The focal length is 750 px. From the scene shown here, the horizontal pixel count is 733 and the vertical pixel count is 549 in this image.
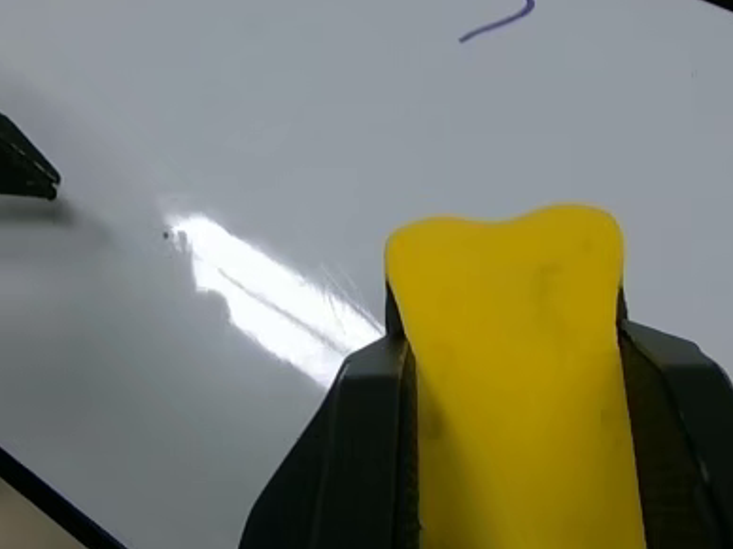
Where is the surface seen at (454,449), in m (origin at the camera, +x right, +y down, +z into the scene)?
(0.011, 0.022, 0.091)

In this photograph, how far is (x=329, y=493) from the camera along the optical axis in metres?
0.067

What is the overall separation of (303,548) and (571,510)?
36 millimetres

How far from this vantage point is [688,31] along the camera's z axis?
155 millimetres

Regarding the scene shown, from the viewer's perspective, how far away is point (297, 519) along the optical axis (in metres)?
0.067

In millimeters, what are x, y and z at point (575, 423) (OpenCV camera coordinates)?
(26, 18, 89)

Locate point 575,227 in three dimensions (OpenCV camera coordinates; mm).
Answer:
(30, -7, 105)

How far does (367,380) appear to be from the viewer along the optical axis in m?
0.083

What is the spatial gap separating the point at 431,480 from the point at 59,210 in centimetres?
11.7

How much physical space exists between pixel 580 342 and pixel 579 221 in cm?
2.0

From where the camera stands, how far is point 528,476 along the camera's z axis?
87mm

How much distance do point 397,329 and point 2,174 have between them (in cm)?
10.3

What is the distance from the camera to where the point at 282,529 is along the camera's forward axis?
66 millimetres

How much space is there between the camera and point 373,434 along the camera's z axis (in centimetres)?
7.2

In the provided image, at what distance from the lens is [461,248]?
0.344ft

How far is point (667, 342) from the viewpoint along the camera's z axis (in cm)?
9.0
